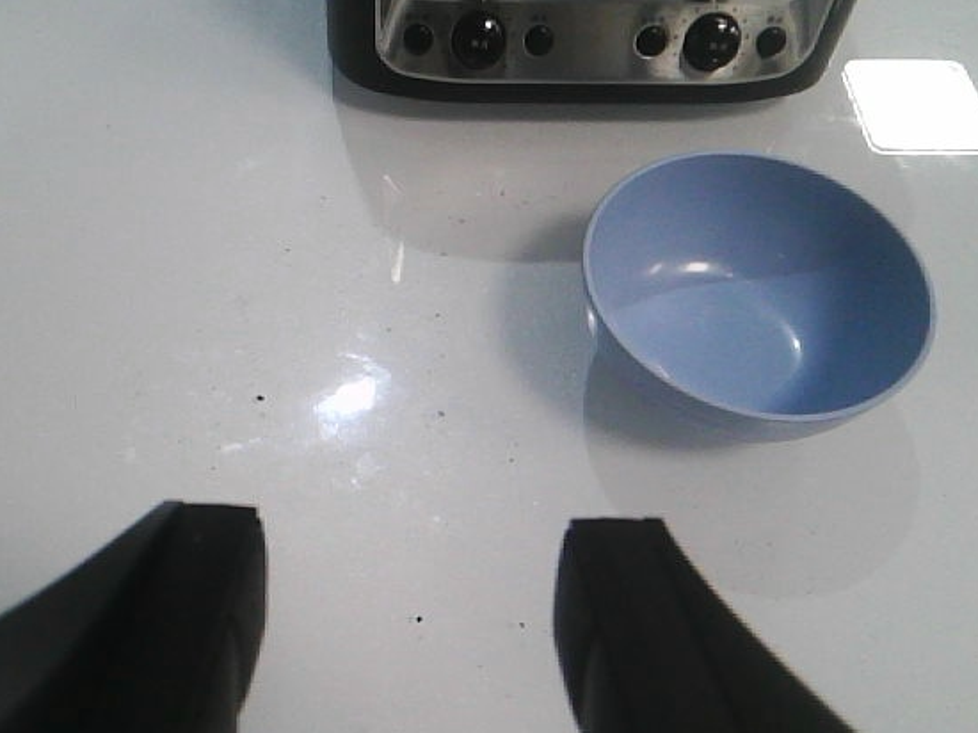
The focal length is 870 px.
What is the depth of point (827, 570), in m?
0.333
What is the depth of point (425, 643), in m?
0.316
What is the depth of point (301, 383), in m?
0.375
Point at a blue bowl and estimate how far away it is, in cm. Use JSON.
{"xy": [761, 301], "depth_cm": 39.5}
